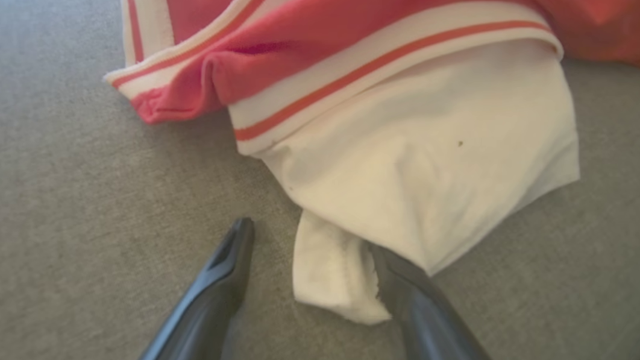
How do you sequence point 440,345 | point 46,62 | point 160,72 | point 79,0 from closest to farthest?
point 440,345, point 160,72, point 46,62, point 79,0

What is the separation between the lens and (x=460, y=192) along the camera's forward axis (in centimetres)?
9.7

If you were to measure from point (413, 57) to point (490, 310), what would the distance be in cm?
9.3

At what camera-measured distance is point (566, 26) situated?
0.441 ft

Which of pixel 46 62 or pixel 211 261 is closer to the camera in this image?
pixel 211 261

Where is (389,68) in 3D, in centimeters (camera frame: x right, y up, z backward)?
(2.4, 3.9, -10.5)

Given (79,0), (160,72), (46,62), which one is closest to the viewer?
(160,72)

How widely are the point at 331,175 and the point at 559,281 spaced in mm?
100

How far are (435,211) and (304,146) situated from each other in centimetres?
4.6

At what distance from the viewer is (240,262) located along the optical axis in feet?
0.267

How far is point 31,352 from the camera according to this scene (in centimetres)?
7.0

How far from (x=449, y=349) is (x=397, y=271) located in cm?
2.3

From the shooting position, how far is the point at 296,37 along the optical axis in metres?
0.095

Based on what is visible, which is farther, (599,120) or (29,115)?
(599,120)

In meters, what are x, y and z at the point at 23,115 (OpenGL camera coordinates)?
(-0.114, 0.025, -0.106)

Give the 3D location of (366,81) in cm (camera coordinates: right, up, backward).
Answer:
(1.6, 3.4, -10.4)

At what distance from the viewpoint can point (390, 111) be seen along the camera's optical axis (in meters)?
0.103

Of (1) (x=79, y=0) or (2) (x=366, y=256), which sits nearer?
(2) (x=366, y=256)

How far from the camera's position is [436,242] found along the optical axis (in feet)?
0.298

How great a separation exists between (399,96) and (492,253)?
2.66 inches

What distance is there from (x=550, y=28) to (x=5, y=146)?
0.715 feet

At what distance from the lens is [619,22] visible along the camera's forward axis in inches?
5.48

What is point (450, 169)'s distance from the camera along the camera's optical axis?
0.100 m
